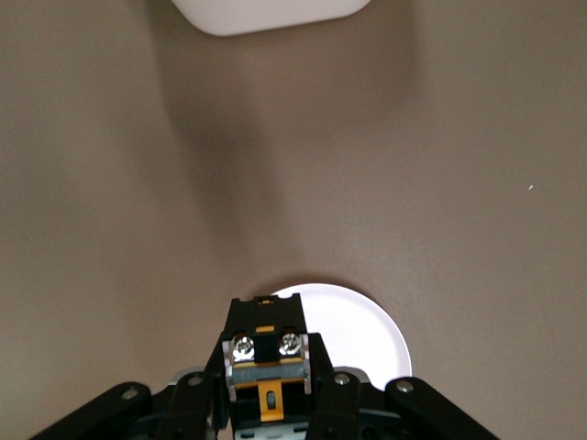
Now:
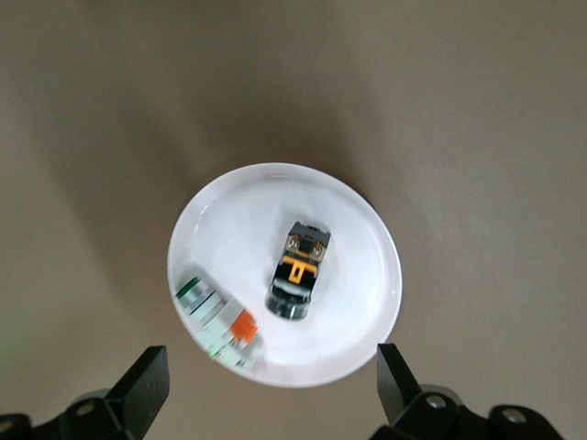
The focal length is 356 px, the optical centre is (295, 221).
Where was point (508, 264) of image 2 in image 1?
[480, 367]
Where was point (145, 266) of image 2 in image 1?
[195, 354]
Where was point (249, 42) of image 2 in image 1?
[311, 194]
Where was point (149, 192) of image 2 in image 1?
[212, 292]
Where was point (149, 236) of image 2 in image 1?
[204, 329]
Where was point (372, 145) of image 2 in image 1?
[392, 275]
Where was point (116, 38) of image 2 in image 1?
[208, 175]
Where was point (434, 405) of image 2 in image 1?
on the gripper
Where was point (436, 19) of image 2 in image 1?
[439, 199]
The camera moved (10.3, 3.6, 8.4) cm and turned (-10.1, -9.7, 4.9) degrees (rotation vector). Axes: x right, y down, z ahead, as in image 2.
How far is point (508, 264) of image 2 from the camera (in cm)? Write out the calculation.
Match in image 1: (480, 367)
Lens distortion: small
Without the rotation = (480, 367) rotated by (10.1, 9.7, -4.9) degrees = (562, 290)
Parallax in x = 562 - 508 = 54 px
Pixels from centre = 562 - 295 = 267 px
Depth = (focal length × move right - pixels from centre × move ahead) / parallax = (356 × 10.3 - 267 × 8.4) / 54 = (3666.8 - 2242.8) / 54 = 1424 / 54 = 26.4 cm
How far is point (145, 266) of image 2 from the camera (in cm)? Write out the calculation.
Match in image 1: (195, 354)
Lens distortion: small
Without the rotation = (195, 354) rotated by (10.1, 9.7, -4.9) degrees = (269, 288)
Parallax in x = 269 - 145 = 124 px
Pixels from centre = 269 - 295 = -26 px
Depth = (focal length × move right - pixels from centre × move ahead) / parallax = (356 × 10.3 - (-26) × 8.4) / 124 = (3666.8 - (-218.4)) / 124 = 3885.2 / 124 = 31.3 cm
